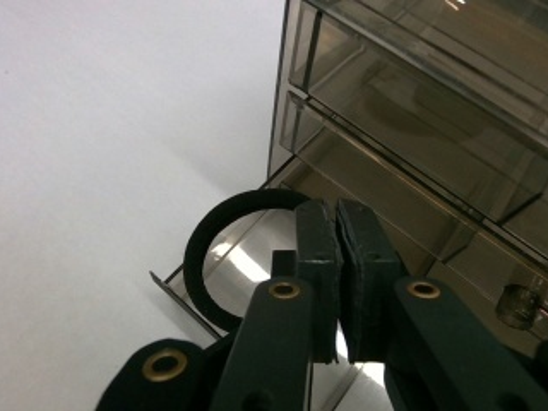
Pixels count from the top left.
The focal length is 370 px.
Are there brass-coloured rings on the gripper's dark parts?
Yes, there are.
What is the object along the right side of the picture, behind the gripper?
It is a see-through plastic unit with stacked drawers.
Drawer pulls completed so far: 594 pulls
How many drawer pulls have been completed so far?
594 pulls
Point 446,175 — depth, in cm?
10.5 cm
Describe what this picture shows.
A dark gripper with brass-coloured fittings reaches toward a black ring at an open drawer of a clear, smoky plastic drawer unit on a pale surface.
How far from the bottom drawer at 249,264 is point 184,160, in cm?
6.5 cm
